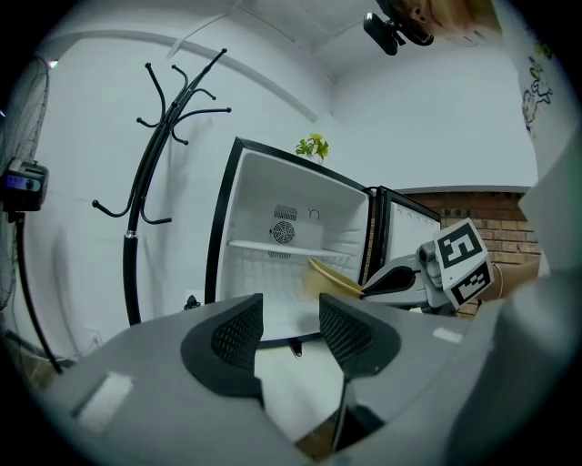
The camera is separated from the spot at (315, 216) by fifty-five centimetres.
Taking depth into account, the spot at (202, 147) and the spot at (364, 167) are one hundred one centimetres apart.
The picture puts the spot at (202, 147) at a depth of fifty-six centimetres.
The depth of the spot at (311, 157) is thirty-eight centimetres.
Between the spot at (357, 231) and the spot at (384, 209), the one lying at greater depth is the spot at (357, 231).
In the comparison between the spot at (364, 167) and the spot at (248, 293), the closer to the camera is the spot at (248, 293).
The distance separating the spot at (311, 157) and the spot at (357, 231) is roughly twenty-seven centimetres.
